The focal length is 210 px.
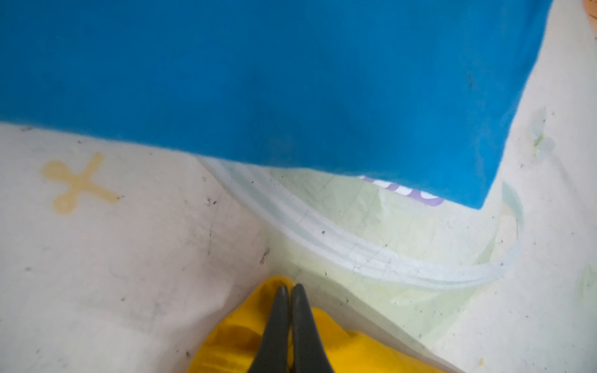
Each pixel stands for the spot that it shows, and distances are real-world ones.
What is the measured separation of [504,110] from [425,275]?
104mm

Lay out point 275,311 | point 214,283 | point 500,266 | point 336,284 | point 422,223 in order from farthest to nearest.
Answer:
point 500,266
point 422,223
point 336,284
point 214,283
point 275,311

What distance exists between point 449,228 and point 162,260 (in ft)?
0.59

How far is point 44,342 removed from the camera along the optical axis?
0.08 meters

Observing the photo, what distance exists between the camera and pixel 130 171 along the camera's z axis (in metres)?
0.08

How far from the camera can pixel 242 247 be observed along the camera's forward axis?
0.10 meters

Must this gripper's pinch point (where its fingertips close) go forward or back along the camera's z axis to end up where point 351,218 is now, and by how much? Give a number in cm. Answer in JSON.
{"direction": "forward", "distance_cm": 2.8}

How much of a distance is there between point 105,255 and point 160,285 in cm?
2.4

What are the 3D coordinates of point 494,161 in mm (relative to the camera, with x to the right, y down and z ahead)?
(108, -9, 111)

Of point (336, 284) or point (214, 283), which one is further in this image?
point (336, 284)

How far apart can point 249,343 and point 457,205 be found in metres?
0.16

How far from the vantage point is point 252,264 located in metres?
0.10

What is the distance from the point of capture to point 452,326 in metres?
0.16

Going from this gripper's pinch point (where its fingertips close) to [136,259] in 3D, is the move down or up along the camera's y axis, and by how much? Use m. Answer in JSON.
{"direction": "up", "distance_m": 0.020}

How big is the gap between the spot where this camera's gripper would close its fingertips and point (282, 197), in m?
0.04

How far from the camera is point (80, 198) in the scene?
79 mm

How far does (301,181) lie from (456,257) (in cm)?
13.9

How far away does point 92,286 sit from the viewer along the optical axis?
0.08m

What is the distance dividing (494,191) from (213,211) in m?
0.21

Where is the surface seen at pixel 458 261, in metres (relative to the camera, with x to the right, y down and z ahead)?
(0.126, 0.058, 0.158)

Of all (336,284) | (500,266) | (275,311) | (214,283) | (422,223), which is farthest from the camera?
(500,266)

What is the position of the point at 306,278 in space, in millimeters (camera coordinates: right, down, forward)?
(8, 51, 114)

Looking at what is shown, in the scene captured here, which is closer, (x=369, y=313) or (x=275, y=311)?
(x=275, y=311)

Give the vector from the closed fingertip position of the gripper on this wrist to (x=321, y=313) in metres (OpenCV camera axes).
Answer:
(0.018, 0.019, 0.023)

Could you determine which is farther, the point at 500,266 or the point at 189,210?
the point at 500,266

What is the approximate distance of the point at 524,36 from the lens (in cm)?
10.2

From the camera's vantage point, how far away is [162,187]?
3.46 inches
